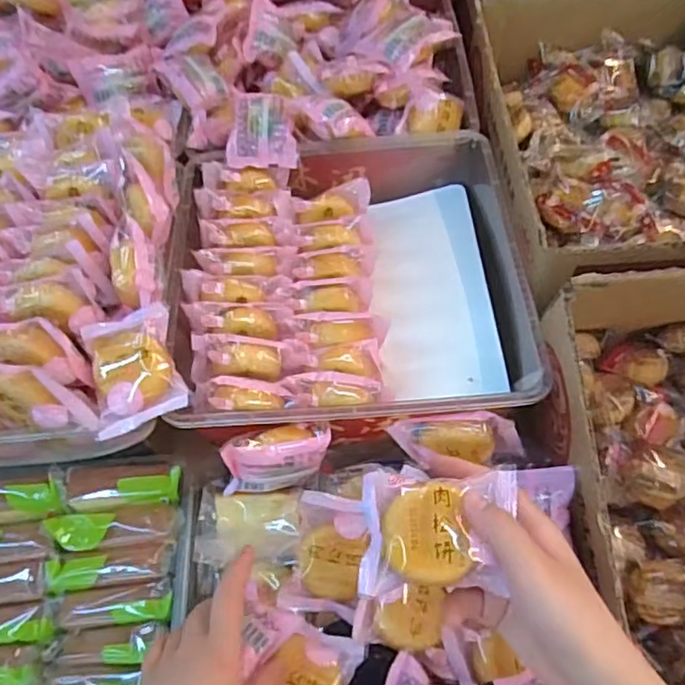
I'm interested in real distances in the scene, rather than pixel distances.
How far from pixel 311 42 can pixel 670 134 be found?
1.316 ft

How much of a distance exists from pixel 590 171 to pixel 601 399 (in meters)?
0.230

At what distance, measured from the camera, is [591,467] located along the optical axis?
410 millimetres

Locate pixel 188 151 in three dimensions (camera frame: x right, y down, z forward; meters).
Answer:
(-0.155, -0.192, 0.616)

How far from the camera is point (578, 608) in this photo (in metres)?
0.309

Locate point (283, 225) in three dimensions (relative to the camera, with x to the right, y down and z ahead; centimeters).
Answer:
(-5.4, -10.7, 55.6)

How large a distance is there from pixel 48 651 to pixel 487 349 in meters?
0.423

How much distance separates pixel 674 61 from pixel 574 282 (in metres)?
0.439

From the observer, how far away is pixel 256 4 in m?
0.640

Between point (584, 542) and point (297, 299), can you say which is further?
point (297, 299)

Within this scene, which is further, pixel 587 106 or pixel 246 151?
pixel 587 106

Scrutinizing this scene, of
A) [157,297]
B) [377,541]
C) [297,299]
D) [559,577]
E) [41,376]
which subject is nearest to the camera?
[559,577]

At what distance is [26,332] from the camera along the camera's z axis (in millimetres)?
440

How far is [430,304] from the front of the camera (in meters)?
0.572

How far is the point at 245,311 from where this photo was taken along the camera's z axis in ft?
1.674

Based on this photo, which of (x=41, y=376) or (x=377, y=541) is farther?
(x=41, y=376)

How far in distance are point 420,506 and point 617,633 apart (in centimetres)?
11.4

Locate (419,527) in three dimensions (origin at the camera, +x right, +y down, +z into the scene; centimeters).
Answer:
(4.2, 10.1, 33.5)

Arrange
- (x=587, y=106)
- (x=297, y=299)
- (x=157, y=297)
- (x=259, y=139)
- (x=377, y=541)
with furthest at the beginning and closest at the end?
(x=587, y=106), (x=259, y=139), (x=297, y=299), (x=157, y=297), (x=377, y=541)

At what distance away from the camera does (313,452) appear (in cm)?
46.4

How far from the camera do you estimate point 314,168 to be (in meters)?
0.637

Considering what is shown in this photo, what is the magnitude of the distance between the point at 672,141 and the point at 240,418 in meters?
0.529

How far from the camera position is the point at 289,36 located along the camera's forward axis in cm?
66.6
